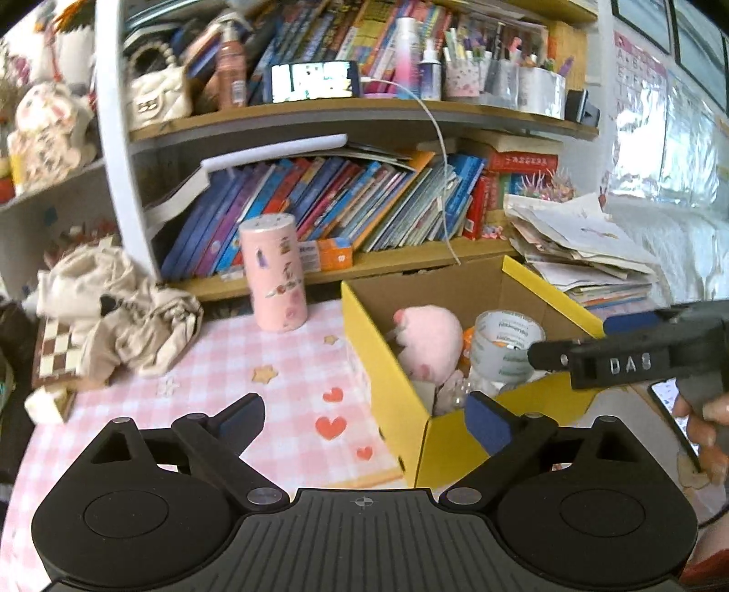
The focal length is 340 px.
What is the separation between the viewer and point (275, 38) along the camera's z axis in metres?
0.409

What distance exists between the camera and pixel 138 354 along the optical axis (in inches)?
16.40

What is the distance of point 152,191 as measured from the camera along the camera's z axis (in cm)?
52.8

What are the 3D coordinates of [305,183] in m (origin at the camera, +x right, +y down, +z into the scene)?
(-0.107, -0.231, 0.563)

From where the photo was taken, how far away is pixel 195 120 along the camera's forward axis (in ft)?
1.290

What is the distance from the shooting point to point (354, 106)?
45.0 cm

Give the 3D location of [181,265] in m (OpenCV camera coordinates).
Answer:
(-0.344, -0.092, 0.565)

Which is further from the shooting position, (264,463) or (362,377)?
(362,377)

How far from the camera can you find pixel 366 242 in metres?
0.654

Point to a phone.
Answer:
(672, 410)

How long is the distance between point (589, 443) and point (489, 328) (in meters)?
0.338

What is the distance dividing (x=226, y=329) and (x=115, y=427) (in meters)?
0.473

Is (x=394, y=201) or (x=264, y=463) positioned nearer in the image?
(x=264, y=463)

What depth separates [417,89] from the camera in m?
0.476

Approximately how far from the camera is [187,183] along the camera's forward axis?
1.505 feet

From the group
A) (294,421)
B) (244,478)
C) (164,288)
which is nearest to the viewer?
(244,478)

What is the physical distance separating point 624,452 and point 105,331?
53.6 cm

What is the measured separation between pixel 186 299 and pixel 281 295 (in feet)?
0.551
